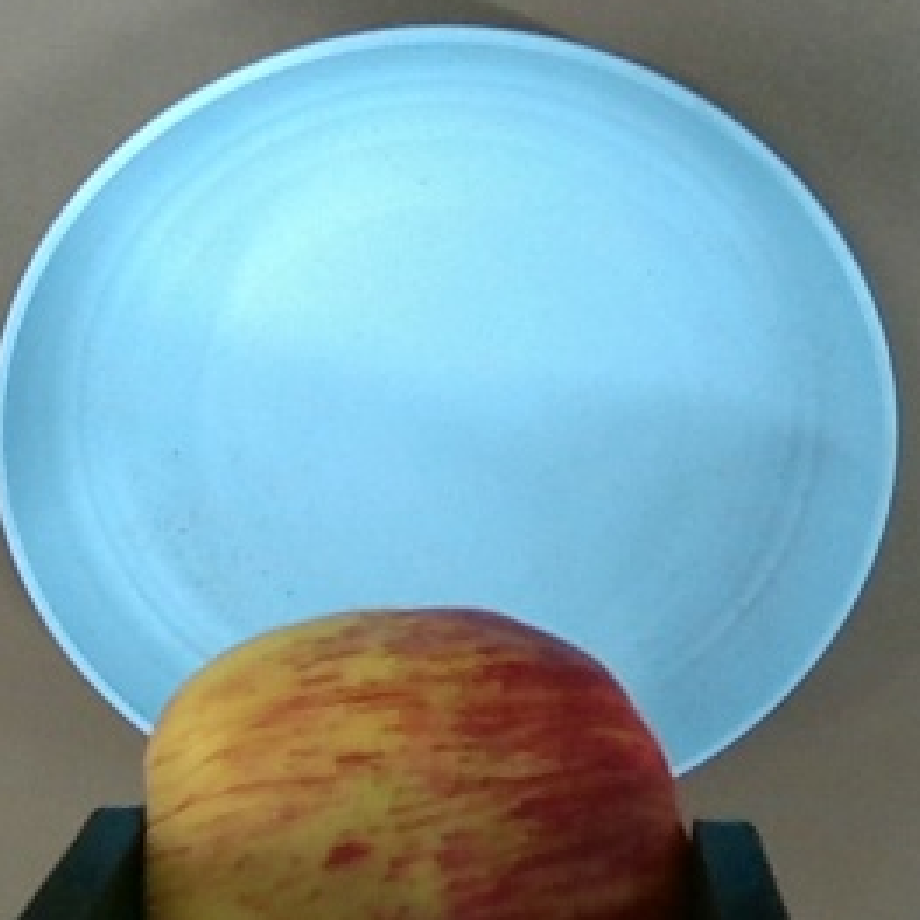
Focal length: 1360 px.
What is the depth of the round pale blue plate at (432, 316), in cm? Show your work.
Physical span ≈ 19.3 cm
Edges: (0, 352), (893, 423)
Span in pixels = √((893 - 0)² + (423 - 352)²) = 896 px
Distance from the camera = focal length · physical span / span in pixels = 1360 · 19.3 / 896 = 29.3 cm
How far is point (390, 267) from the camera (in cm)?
30.2
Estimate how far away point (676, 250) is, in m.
0.300
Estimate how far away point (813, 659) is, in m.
0.322
